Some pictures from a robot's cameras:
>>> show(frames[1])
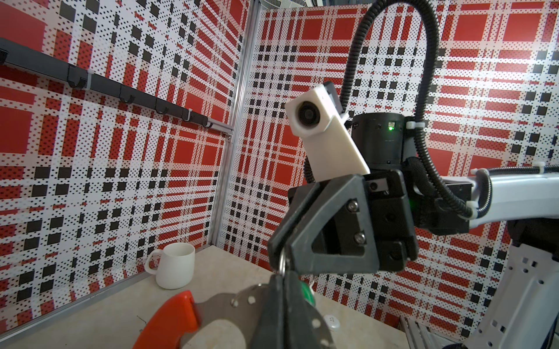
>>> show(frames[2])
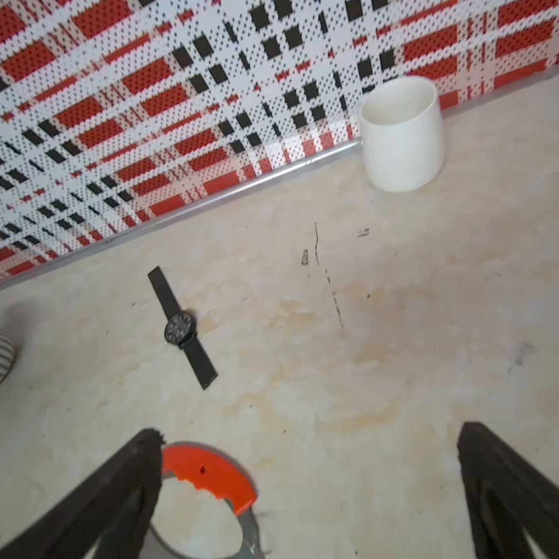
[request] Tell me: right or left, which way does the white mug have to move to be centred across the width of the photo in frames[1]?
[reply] right
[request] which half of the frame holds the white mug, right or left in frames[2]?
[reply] right
